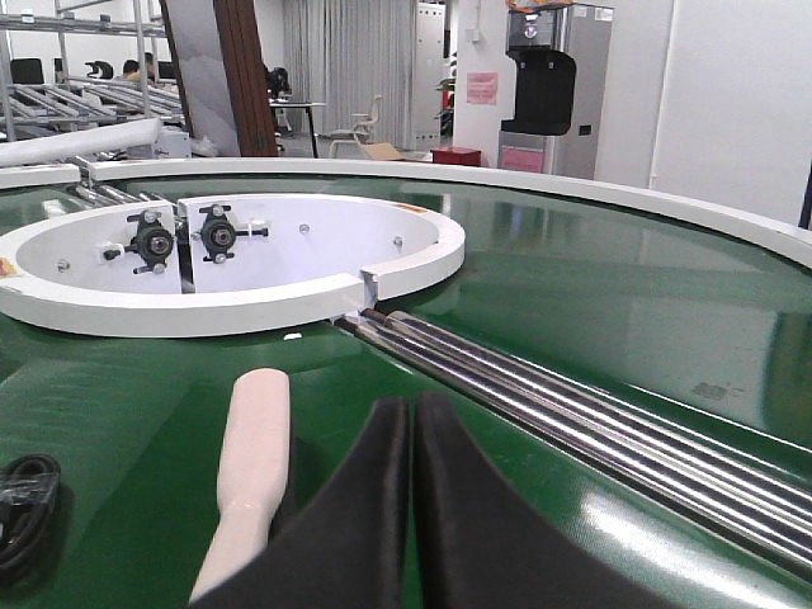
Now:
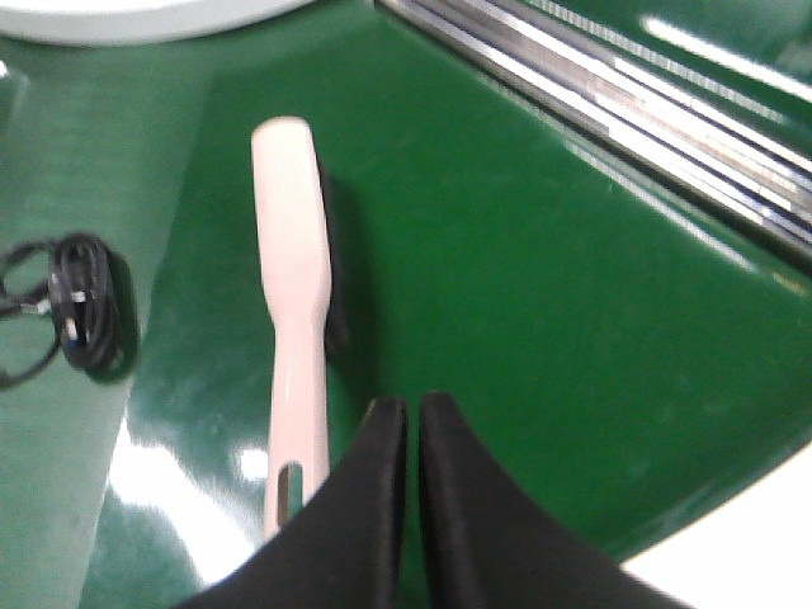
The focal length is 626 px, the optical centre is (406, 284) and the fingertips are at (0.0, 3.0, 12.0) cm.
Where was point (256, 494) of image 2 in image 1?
out of view
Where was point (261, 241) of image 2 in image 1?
[225, 448]
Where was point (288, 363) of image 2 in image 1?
[229, 529]
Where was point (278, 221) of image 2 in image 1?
[245, 433]
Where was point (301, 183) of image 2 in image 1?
[274, 409]
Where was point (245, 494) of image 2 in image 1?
out of view
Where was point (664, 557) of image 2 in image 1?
out of view
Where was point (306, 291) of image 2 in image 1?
[261, 482]
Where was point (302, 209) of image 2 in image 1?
[271, 426]
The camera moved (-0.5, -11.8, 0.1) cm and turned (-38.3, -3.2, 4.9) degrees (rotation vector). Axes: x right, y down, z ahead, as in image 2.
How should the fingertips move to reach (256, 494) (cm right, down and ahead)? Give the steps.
Match in image 1: out of view, so can't triangulate
Depth by eye ≈ 32.3 cm
Right of the camera = (x - centre x) · depth / focal length = (256 - 406) · 32.3 / 626 = -7.7 cm
Down from the camera = (y - centre y) · depth / focal length = (494 - 284) · 32.3 / 626 = 10.8 cm
From the fingertips = (right, down, depth) - fingertips = (-7.7, 10.8, 32.3) - (0.0, 3.0, 12.0) = (-7.7, 7.8, 20.3) cm
Would closing now pinch that exact spot? no
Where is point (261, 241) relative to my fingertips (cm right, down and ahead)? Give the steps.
Match in image 1: (225, 448)
Lens distortion: small
Without the rotation = (225, 448) rotated by (38.3, 3.2, -4.9) degrees = (252, 26)
Disparity in y = 26 - 241 = -215 px
Pixels from centre = 26 - 284 = -258 px
Depth = (focal length · move down - pixels from centre · move ahead) / disparity = (626 · (-11.8) - (-258) · 0.1) / (-215) = (-7386.8 - (-25.8)) / (-215) = -7361 / (-215) = 34.2 cm
Right of the camera = (x - centre x) · depth / focal length = (261 - 406) · 34.2 / 626 = -7.9 cm
Down from the camera = (y - centre y) · depth / focal length = (241 - 284) · 34.2 / 626 = -2.3 cm
From the fingertips = (right, down, depth) - fingertips = (-7.9, -2.3, 34.2) - (0.0, 3.0, 12.0) = (-7.9, -5.3, 22.2) cm
Would closing now pinch that exact spot? no
